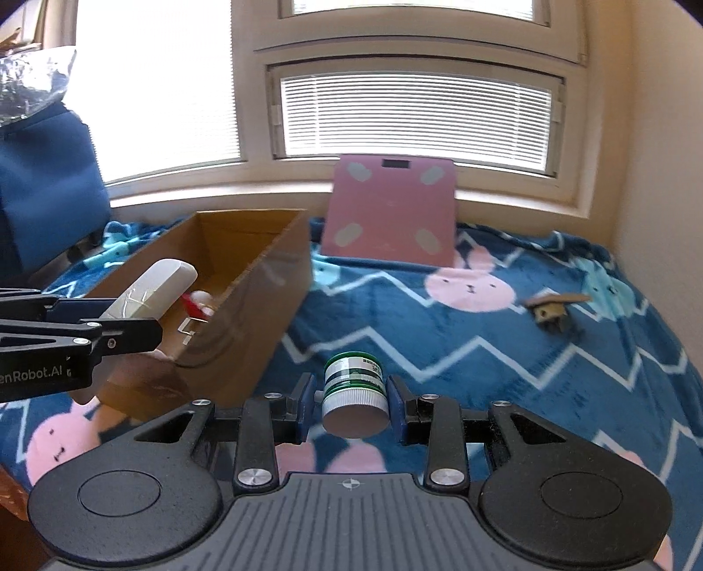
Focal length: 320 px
* **point column 101, row 307 → the small green-and-white jar at pixel column 354, row 387 length (mm):** 168
* **3D dist the blue bunny blanket at pixel column 483, row 352 to the box at pixel column 273, row 299 (mm):** 276
* **the box at pixel column 273, row 299 depth estimate (mm):** 393
* **larger camera distance point column 101, row 307 or the blue bunny blanket at pixel column 483, row 352:** blue bunny blanket at pixel column 483, row 352
* **distance from point column 375, row 280 to point column 93, row 150 (mm):** 921
